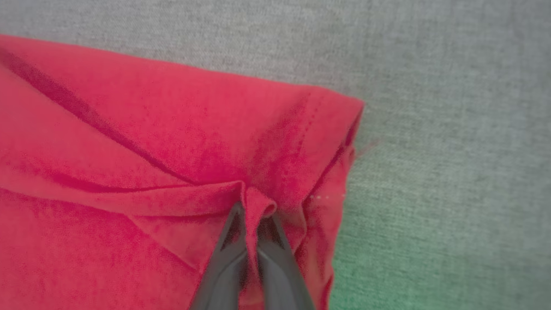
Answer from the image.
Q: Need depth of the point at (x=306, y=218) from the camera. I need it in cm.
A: 9.6cm
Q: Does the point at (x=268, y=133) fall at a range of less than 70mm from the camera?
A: no
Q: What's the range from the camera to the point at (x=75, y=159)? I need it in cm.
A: 10.1cm
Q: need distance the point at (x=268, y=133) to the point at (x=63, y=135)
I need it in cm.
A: 8.5cm
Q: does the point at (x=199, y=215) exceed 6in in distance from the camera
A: no
